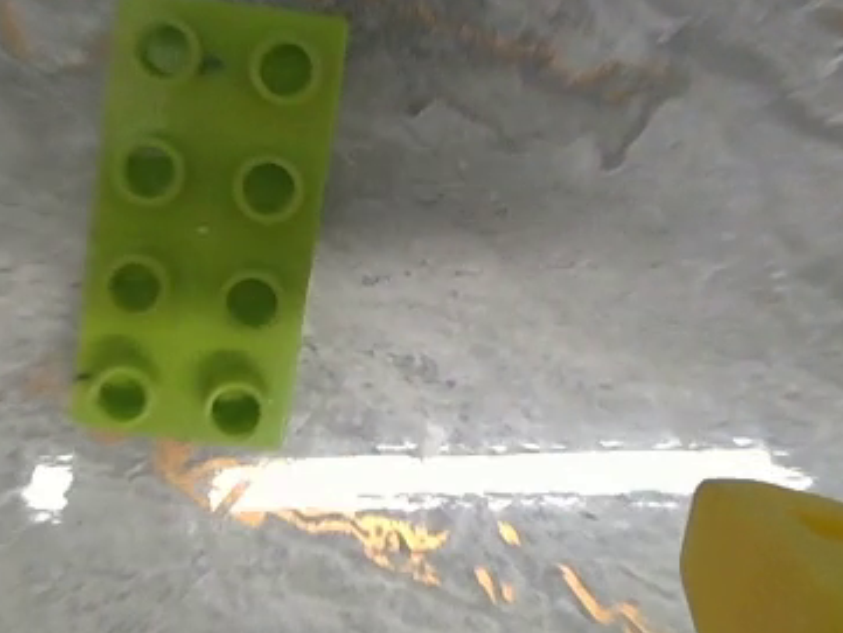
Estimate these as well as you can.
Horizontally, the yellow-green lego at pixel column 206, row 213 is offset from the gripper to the left.
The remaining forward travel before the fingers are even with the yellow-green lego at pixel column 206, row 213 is 1.7 inches.
